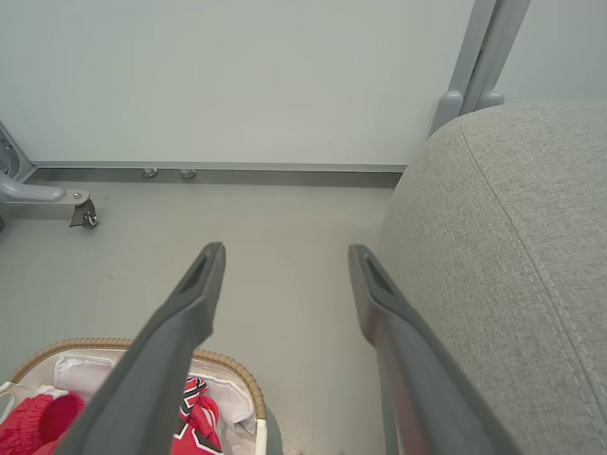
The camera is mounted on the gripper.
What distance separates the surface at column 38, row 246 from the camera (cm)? 64.6
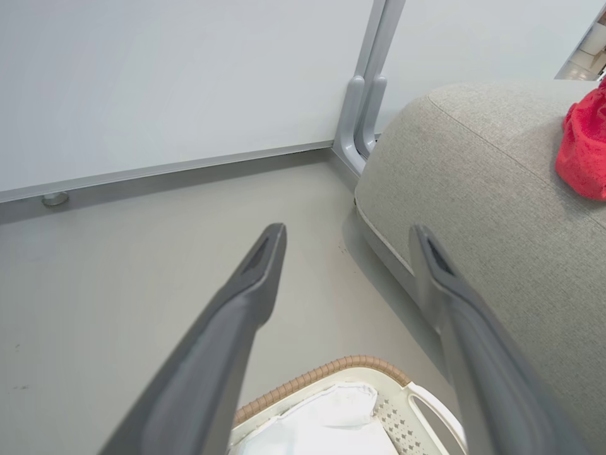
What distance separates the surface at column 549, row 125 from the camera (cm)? 35.2
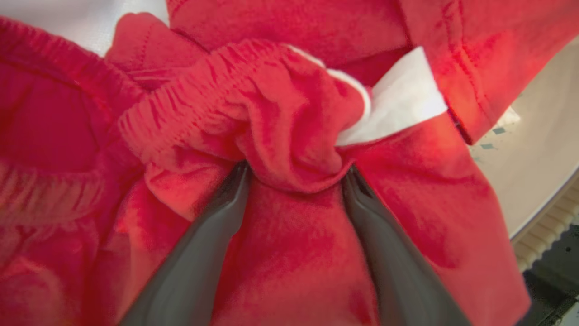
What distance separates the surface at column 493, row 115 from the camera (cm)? 11.0
